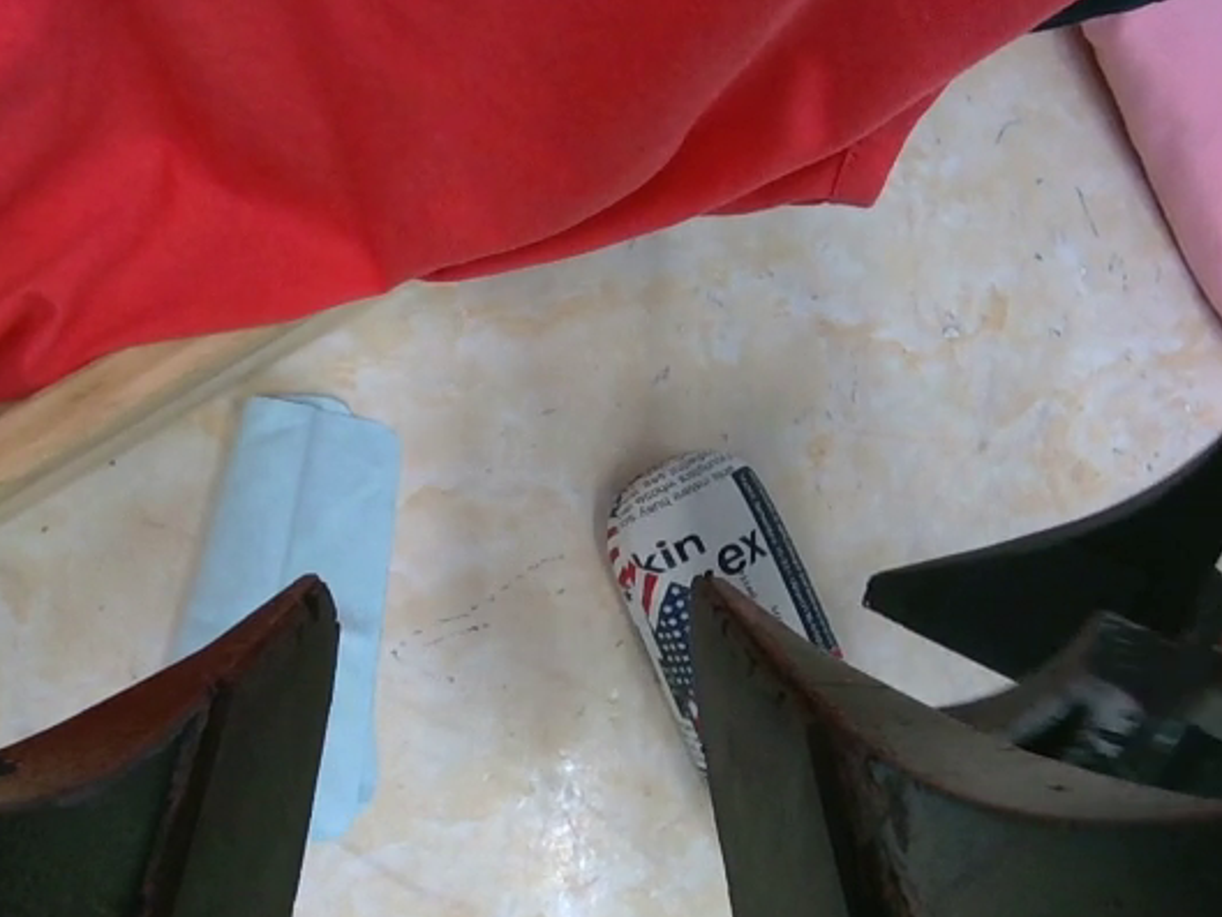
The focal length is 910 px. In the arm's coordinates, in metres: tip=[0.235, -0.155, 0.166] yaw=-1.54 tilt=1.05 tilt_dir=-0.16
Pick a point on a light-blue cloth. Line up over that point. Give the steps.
Light-blue cloth: pixel (308, 495)
Spot straight below the gripper: (374, 612)
Gap right in the image: about -0.023 m
Gap up in the image: about 0.037 m
Image right, in the arm's axes = (cos(yaw), sin(yaw)) = (cos(-1.54), sin(-1.54)) = (0.031, -1.000)
Image up, in the arm's axes = (-sin(yaw), cos(yaw)) = (1.000, 0.031)
Move = gap right * image right + gap up * image up = -0.023 * (0.031, -1.000) + 0.037 * (1.000, 0.031) = (0.036, 0.024) m
Target = tip + move = (0.235, -0.155) + (0.036, 0.024) = (0.271, -0.131) m
Distance to move = sqrt(0.036^2 + 0.024^2) = 0.043 m
Lined up to begin with (within 0.02 m)? 0.043 >= 0.02, so no
